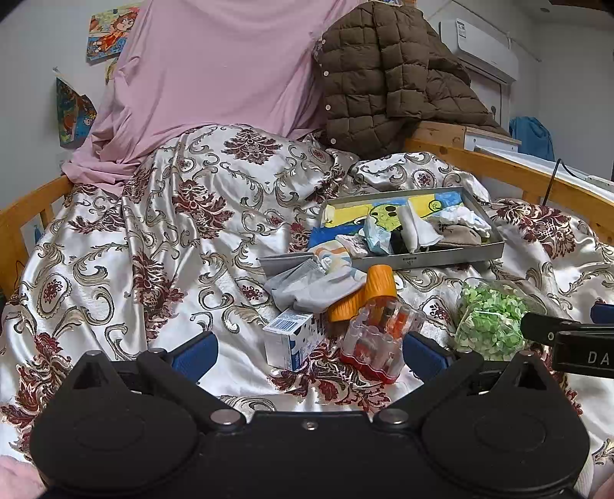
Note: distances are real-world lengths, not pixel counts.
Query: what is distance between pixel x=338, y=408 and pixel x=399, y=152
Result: 90.7 cm.
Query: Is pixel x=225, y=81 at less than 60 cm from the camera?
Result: Nope.
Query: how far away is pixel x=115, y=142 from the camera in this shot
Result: 67.1 cm.
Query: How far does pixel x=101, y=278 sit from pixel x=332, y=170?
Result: 64.8 cm.
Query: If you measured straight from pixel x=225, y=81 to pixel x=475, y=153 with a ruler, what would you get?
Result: 114.2 cm.
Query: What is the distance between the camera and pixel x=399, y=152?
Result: 92.1 cm.
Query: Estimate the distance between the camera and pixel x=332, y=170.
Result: 78.3 cm.
